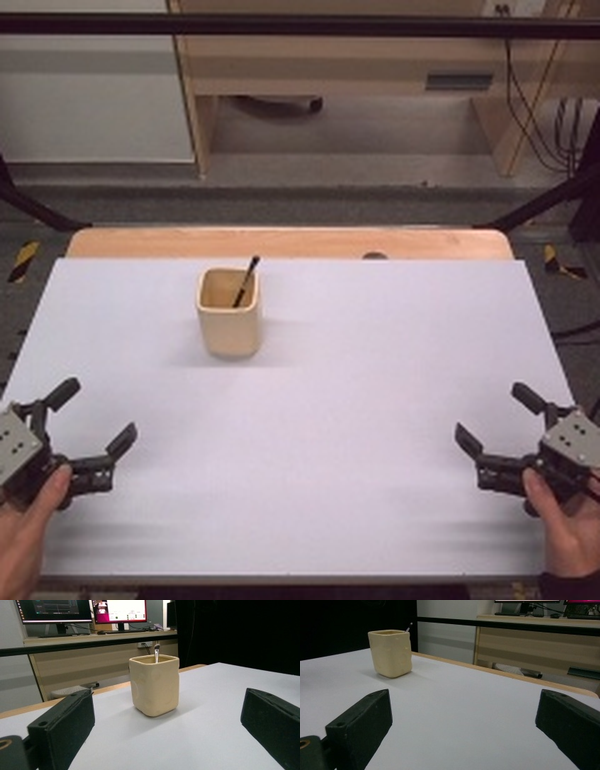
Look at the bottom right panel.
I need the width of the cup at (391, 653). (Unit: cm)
About 9.8 cm across.
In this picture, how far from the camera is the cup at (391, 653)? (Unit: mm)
Looks like 363 mm.
